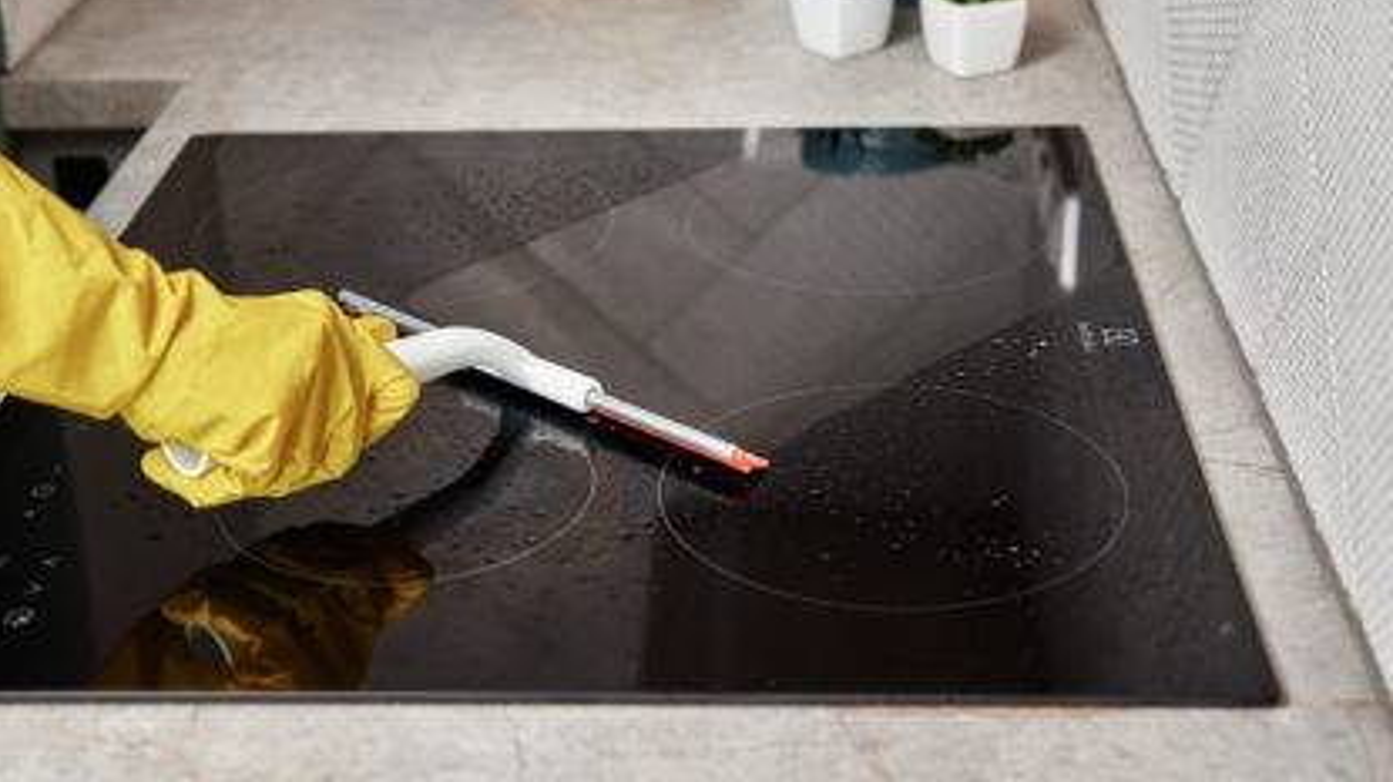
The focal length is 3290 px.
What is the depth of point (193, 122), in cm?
177.1
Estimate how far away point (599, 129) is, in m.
1.75
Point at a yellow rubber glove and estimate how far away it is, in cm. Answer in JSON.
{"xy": [146, 337], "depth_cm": 137.9}
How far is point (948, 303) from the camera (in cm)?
154.7
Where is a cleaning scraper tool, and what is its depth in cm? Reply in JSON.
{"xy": [511, 370], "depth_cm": 147.5}
